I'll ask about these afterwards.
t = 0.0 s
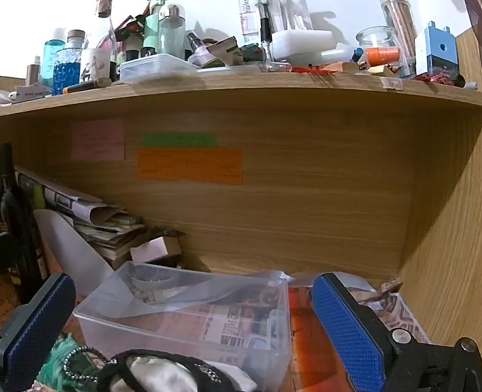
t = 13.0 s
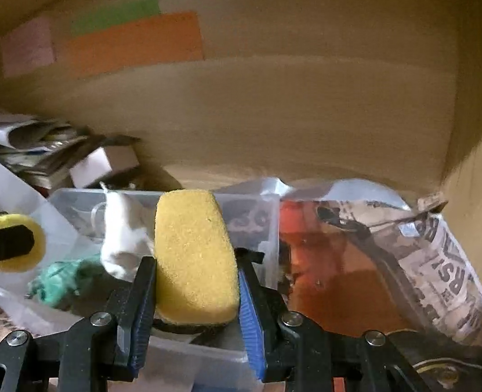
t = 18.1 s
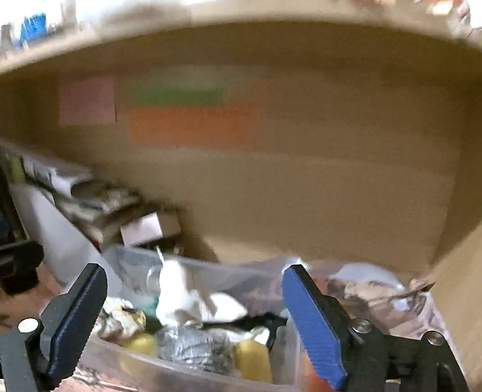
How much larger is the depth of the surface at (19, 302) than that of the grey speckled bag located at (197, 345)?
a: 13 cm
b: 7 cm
b
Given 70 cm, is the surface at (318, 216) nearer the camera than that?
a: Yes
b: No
a
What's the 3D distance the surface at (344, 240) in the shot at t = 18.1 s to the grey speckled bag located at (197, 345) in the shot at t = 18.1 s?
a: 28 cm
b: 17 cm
a
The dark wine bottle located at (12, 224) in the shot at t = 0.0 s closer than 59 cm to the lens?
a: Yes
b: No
a
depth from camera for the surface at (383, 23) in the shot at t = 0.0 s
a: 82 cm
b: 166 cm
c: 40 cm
c
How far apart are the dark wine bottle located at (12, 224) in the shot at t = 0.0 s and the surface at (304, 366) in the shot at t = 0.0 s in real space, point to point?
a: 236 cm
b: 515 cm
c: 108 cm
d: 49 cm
d
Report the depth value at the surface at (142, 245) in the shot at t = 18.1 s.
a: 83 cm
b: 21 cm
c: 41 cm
c
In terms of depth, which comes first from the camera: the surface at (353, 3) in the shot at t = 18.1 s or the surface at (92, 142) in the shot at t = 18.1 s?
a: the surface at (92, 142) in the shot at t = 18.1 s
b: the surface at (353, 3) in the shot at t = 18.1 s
b
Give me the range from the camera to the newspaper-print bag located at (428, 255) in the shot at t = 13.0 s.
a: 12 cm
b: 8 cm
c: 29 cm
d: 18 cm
c
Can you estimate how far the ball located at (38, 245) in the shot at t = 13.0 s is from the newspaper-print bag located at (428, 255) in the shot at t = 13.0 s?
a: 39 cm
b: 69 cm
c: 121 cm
a
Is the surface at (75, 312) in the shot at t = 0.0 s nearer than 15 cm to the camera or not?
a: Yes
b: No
b
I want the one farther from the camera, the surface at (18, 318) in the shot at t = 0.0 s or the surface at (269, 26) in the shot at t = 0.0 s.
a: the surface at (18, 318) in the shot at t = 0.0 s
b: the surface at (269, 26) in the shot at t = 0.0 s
b
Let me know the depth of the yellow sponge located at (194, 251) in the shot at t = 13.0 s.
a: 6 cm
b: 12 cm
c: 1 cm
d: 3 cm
b
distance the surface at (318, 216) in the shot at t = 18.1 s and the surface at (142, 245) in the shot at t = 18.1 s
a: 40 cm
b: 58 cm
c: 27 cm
c
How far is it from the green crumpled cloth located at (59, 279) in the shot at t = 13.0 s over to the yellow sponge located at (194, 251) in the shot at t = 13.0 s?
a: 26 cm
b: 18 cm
b
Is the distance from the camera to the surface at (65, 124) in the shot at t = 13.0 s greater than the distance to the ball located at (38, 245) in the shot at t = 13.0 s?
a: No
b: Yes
b
